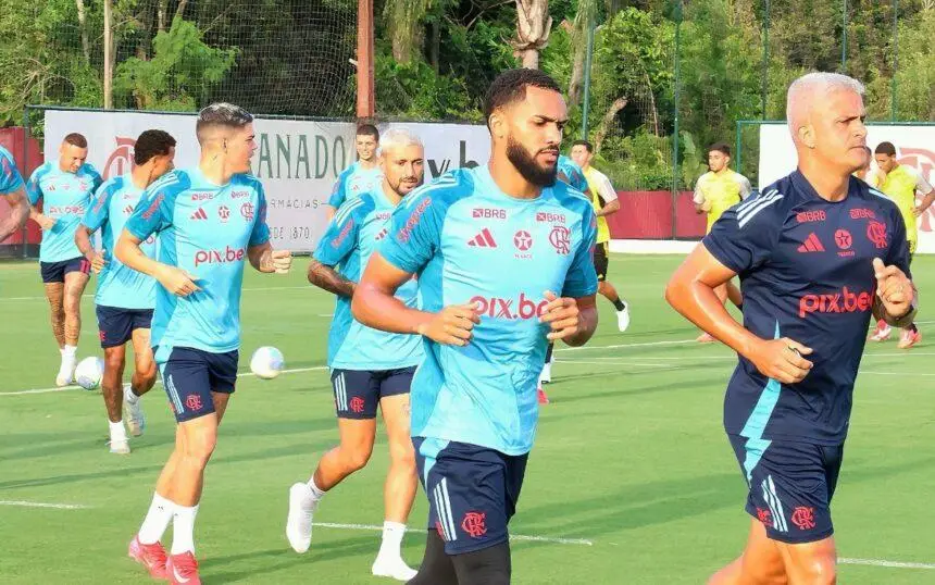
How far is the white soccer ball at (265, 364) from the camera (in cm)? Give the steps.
Opposite edges: (250, 362), (284, 362)
True span ≈ 20.2 cm
Span in pixels = 284 - 250 = 34 px
Focal length ≈ 1760 px
Distance from the camera = focal length × true span / span in pixels = 1760 × 20.2 / 34 = 1045.6 cm
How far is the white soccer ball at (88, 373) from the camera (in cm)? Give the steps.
Opposite edges: (89, 356), (89, 390)
True span ≈ 24.8 cm
Span in pixels = 390 - 356 = 34 px
Distance from the camera = focal length × true span / span in pixels = 1760 × 24.8 / 34 = 1283.8 cm
